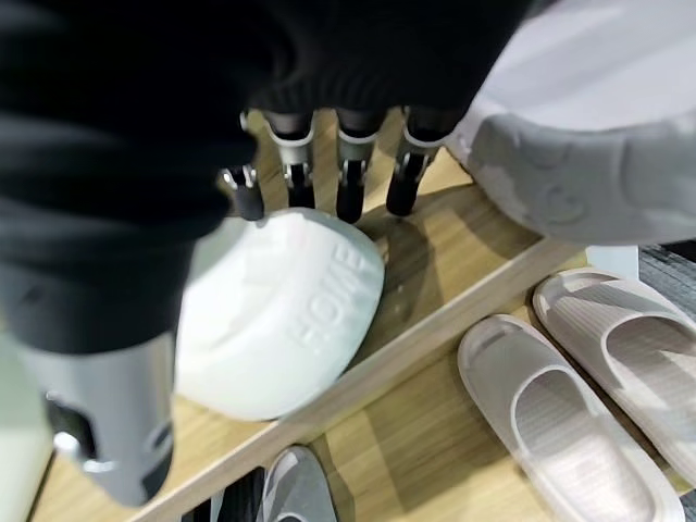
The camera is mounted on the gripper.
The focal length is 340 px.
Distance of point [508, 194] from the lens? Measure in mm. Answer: 124mm
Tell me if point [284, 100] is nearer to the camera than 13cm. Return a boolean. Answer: True
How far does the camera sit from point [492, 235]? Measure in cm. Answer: 13.2cm
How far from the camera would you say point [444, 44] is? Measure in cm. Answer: 6.5cm
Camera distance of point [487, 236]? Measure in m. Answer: 0.133m
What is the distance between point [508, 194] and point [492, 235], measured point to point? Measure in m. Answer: 0.016m
